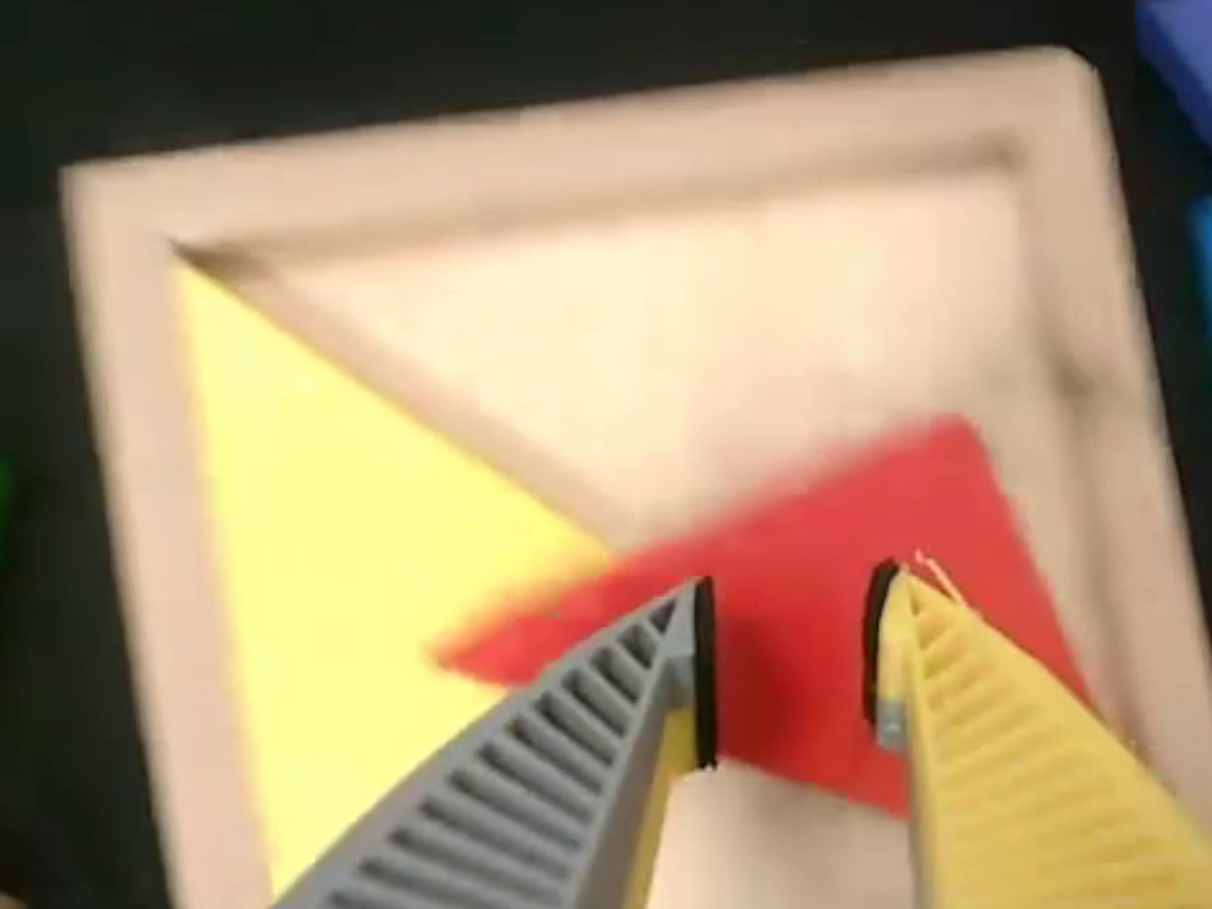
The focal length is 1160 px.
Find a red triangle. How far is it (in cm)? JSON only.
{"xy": [793, 556], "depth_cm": 14.6}
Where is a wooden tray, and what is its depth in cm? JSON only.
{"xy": [649, 300], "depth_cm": 14.7}
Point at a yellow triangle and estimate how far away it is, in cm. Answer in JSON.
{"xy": [365, 536], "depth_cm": 13.8}
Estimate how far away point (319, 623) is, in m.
0.136
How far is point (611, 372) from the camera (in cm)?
14.6
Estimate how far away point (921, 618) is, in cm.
11.8
